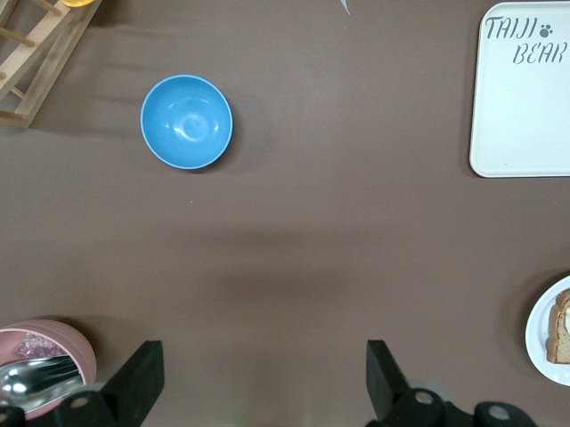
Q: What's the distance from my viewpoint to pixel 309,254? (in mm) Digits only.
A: 596
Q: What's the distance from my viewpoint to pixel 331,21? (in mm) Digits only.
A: 530
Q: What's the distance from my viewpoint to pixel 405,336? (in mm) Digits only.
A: 625
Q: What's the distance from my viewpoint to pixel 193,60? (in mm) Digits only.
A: 537
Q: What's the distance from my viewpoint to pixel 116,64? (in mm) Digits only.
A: 538
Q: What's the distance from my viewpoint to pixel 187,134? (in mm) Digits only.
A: 547
